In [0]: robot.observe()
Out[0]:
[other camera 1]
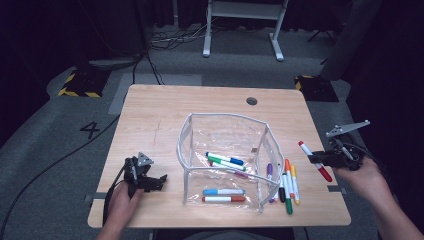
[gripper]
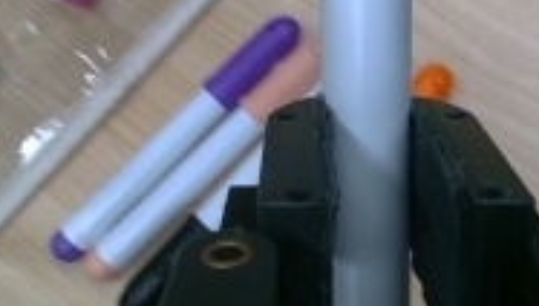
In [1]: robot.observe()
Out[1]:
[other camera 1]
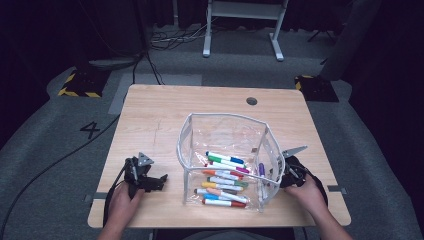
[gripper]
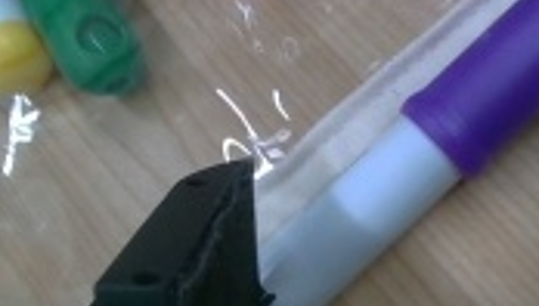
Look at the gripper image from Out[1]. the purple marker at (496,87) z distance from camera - 106 mm
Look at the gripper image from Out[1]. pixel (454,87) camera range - 108 mm
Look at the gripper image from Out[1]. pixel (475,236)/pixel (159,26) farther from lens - pixel (159,26)
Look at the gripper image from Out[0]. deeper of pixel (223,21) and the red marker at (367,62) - pixel (223,21)
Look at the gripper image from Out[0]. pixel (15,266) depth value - 271 mm
